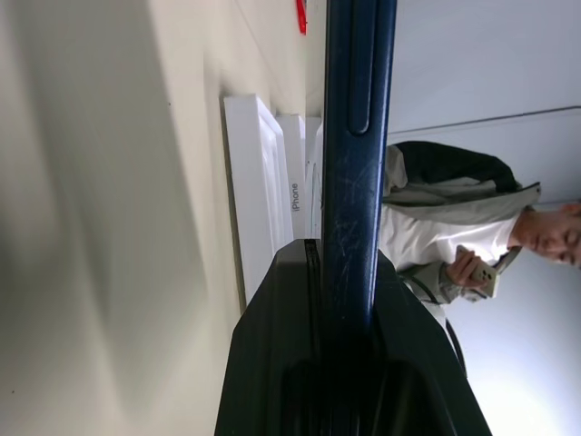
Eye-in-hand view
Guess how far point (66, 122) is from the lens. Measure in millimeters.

99

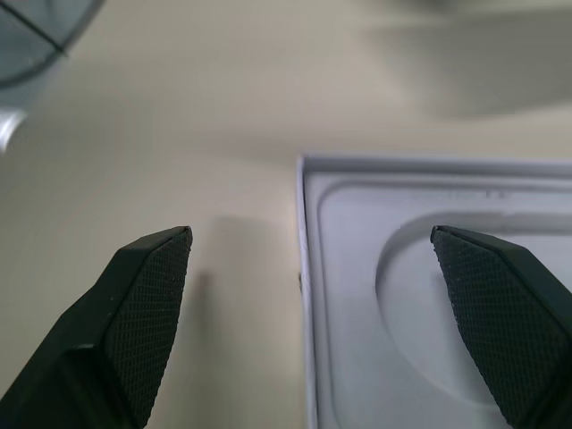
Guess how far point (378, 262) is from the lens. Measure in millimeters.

111

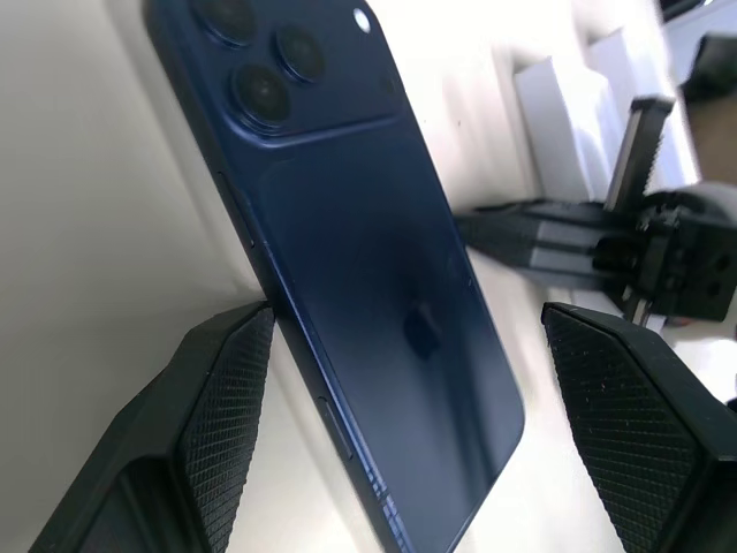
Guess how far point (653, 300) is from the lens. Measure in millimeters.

172

